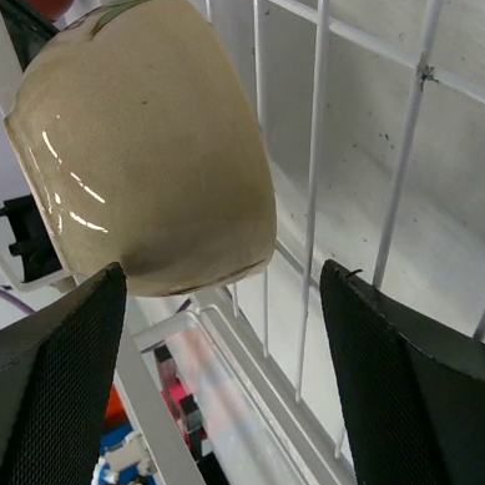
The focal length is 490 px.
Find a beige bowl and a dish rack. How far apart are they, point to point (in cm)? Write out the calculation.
Beige bowl: pixel (132, 126), depth ≈ 13.1 cm
Dish rack: pixel (248, 344), depth ≈ 23.6 cm
Gap in the image plane ≈ 9.6 cm
Depth gap = 23.6 - 13.1 = 10.5 cm
Total distance = √(gap in the image plane² + depth gap²) = √(9.6² + 10.5²) = 14.2 cm
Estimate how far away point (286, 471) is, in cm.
48.7
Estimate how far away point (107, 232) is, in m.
0.139
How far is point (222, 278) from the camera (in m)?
0.153
